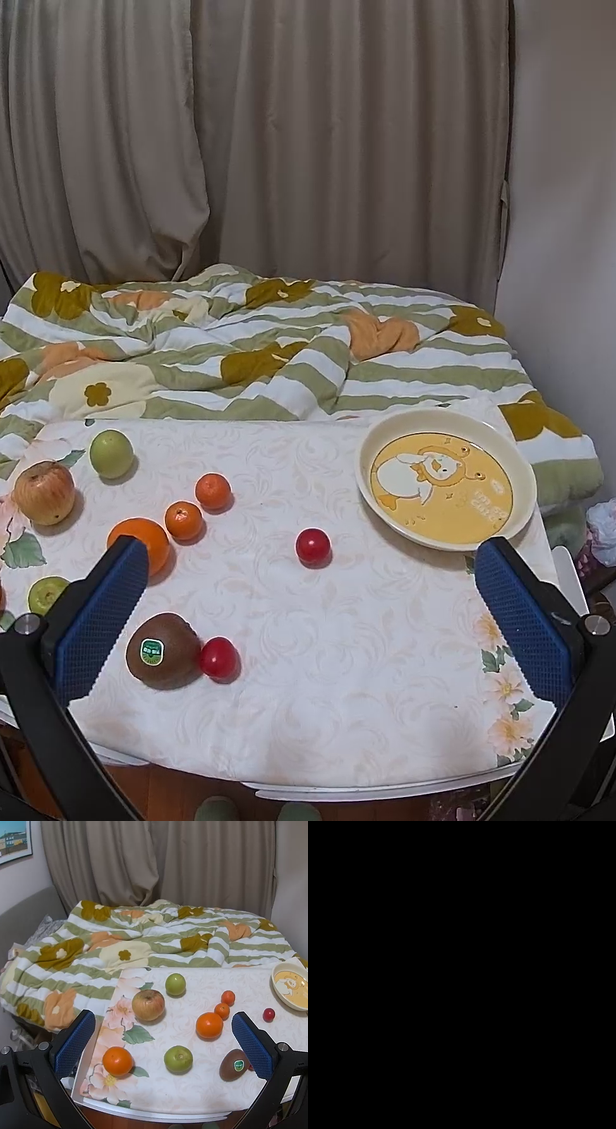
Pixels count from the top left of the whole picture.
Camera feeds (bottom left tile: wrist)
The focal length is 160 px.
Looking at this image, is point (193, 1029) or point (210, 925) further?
point (210, 925)

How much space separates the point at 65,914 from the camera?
4.702ft

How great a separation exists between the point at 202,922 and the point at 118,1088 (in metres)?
1.094

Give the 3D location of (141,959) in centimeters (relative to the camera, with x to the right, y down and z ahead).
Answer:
(-6.2, -7.8, 83.1)

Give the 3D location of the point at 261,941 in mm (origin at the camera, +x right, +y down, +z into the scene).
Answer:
(679, -204, 847)

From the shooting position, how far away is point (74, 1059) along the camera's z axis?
0.078 m

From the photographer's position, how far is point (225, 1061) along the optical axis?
24.0 cm

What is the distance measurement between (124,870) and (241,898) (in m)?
1.142

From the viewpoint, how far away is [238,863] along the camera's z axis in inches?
40.37

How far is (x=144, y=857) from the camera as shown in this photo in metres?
1.053

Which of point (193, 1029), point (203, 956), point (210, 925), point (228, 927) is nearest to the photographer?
point (193, 1029)

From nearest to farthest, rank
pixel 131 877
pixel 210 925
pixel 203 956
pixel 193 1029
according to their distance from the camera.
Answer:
pixel 193 1029 → pixel 203 956 → pixel 210 925 → pixel 131 877

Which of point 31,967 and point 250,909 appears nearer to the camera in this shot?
point 31,967

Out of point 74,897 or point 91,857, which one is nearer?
point 91,857

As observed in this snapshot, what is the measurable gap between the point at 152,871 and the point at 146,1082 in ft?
4.461

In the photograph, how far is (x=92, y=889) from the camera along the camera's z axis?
129.6cm

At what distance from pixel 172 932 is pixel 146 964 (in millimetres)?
282

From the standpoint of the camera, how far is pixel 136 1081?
0.859 ft

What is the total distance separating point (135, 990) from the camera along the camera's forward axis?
437 mm

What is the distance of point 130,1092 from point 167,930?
0.874m

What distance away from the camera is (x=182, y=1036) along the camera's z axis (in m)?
0.327

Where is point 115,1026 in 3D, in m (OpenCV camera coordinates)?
(-0.091, 0.122, 0.357)

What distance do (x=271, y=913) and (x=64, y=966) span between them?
1750 mm
